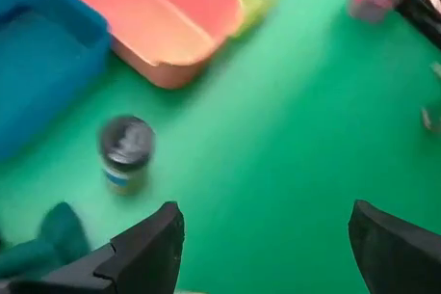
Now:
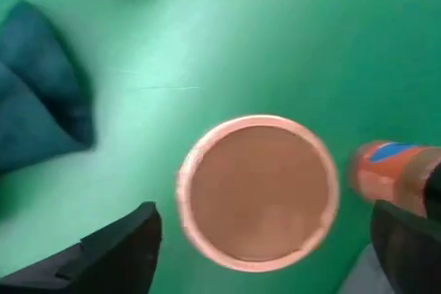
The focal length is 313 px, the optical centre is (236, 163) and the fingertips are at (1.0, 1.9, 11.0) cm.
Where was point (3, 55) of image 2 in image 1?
[49, 238]
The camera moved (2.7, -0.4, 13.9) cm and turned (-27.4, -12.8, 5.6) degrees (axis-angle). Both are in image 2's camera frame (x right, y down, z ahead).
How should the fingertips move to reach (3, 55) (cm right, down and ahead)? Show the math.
Match in image 1: (49, 238)
Lens distortion: small
With the camera's turn undone = (49, 238) rotated by (27.4, 12.8, -5.6) degrees = (136, 98)
Disparity in x = 136 - 3 = 133 px
Pixels from centre = 136 - 236 = -100 px
Depth = (focal length * move right - pixels from centre * move ahead) / disparity = (313 * 2.7 - (-100) * 13.9) / 133 = (845.1 - (-1390)) / 133 = 2235.1 / 133 = 16.8 cm
Right of the camera ≈ -12.7 cm
Down from the camera ≈ -5.9 cm
From the fingertips = (right, down, depth) - fingertips = (-12.7, -5.9, 16.8) - (1.0, 1.9, 11.0) = (-13.7, -7.8, 5.8) cm
Between the fingers? no
